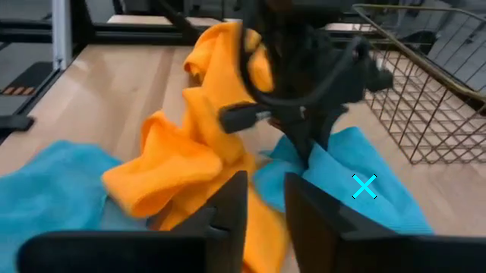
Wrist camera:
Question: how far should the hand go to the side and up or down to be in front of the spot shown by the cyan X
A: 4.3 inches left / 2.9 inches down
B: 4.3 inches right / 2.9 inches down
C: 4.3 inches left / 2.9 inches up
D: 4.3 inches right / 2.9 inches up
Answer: B

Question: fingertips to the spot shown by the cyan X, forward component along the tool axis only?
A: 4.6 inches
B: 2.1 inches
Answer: A

